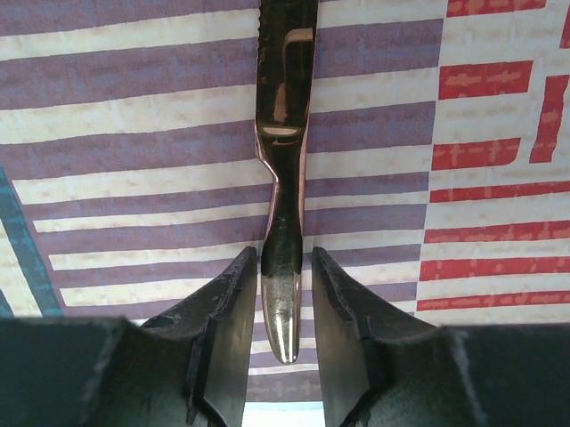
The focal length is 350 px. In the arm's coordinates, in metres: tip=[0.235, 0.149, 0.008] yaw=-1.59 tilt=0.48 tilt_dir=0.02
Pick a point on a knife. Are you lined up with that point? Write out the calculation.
Knife: pixel (288, 21)
Spot straight below the gripper: (283, 252)
Error right in the image ≈ 0.002 m
Error up in the image ≈ 0.087 m
Image right, in the arm's axes = (cos(yaw), sin(yaw)) = (cos(-1.59), sin(-1.59)) = (-0.019, -1.000)
Image up, in the arm's axes = (-sin(yaw), cos(yaw)) = (1.000, -0.019)
Move = error right × image right + error up × image up = 0.002 × (-0.019, -1.000) + 0.087 × (1.000, -0.019) = (0.087, -0.004) m
Target = tip + move = (0.235, 0.149) + (0.087, -0.004) = (0.322, 0.145) m
Length of the move = √(0.087² + (-0.004)²) = 0.087 m
Lined up (within 0.02 m)? 0.087 ≥ 0.02, so no
